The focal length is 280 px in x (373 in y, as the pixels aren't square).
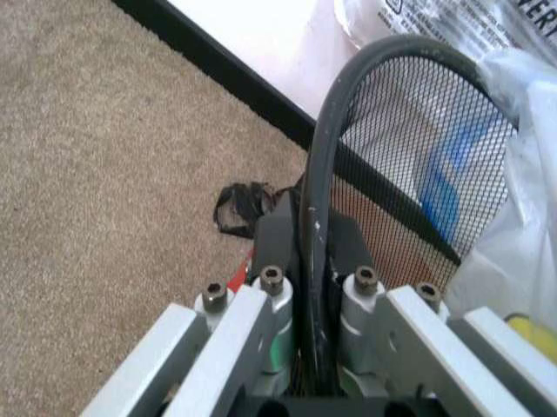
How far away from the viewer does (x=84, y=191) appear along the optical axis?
31.5cm

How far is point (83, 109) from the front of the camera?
341 mm

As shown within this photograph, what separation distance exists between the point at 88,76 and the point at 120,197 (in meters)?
0.131

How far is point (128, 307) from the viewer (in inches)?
11.92

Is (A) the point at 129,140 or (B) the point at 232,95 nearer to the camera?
(A) the point at 129,140

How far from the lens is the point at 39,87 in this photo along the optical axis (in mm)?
324

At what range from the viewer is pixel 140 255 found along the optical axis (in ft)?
1.062

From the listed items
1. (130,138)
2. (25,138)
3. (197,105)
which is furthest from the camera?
(197,105)

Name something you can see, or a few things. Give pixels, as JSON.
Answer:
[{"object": "trash bin", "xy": [382, 166]}]

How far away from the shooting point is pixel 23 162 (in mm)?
293

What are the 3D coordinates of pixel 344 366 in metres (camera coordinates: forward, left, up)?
(0.094, -0.022, -0.039)

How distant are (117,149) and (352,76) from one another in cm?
31.7

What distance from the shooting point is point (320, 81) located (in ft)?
1.368

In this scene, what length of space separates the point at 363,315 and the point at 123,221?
315 millimetres

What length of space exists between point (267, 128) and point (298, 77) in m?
0.085

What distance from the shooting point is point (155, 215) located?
1.133ft

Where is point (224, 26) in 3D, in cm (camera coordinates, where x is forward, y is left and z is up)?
(39.5, 7.4, 19.3)
